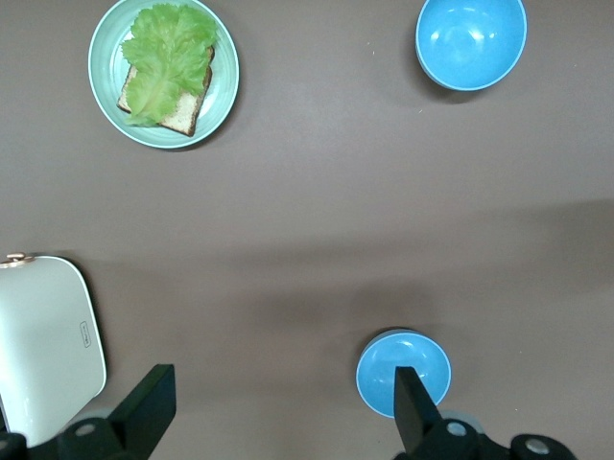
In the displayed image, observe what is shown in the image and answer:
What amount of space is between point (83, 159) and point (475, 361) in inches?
25.75

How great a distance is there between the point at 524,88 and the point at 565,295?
0.308m

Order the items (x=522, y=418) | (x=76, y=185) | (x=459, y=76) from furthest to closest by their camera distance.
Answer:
1. (x=522, y=418)
2. (x=76, y=185)
3. (x=459, y=76)

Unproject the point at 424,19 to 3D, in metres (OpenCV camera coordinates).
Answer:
(0.145, -0.273, 0.468)

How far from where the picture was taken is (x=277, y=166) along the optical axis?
523mm

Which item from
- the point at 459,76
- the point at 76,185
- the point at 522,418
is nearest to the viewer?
the point at 459,76

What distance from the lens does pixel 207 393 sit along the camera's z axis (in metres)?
0.587

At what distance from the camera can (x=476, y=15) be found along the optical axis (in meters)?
0.477

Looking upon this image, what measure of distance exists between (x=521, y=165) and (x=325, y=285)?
1.067 feet

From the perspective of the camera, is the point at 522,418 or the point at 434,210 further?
the point at 522,418

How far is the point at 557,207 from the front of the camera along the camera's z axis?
20.77 inches

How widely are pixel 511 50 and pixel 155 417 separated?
1.758 feet

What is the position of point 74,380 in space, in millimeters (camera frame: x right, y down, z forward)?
(-318, 198, 496)

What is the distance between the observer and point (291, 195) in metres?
0.530

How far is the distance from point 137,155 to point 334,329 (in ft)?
1.253

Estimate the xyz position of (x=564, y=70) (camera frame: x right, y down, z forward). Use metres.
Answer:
(0.343, -0.221, 0.496)

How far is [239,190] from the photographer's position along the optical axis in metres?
0.530

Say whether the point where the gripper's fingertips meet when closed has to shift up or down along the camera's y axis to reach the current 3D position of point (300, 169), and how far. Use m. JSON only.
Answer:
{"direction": "up", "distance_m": 0.154}

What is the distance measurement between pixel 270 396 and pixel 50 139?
50.0 centimetres

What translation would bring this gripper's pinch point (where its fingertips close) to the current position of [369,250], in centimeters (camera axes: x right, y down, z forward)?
(9.7, -3.8, 37.8)

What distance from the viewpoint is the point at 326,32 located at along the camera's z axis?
0.492 meters

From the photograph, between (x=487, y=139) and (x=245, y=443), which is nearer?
(x=487, y=139)

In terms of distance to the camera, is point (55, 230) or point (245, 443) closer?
point (55, 230)

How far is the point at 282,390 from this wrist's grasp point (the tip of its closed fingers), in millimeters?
459

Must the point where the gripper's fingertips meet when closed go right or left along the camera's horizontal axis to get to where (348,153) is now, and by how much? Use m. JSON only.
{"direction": "right", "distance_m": 0.064}

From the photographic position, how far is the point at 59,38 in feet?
1.635

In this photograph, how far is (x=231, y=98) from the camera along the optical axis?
19.47 inches
